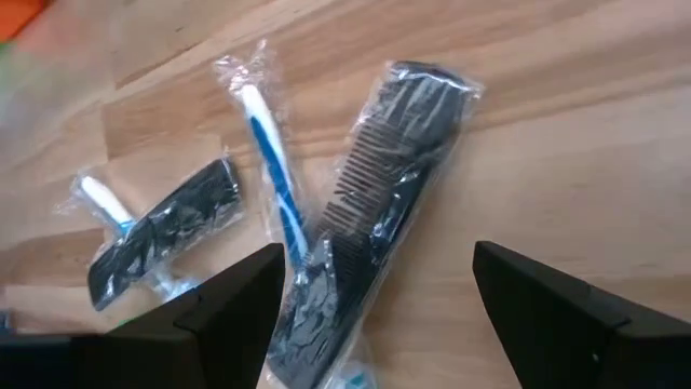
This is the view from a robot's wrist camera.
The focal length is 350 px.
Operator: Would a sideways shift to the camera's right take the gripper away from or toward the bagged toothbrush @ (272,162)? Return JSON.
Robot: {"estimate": "away from"}
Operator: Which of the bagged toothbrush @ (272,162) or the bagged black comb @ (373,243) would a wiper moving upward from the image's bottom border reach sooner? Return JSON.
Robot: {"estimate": "the bagged black comb"}
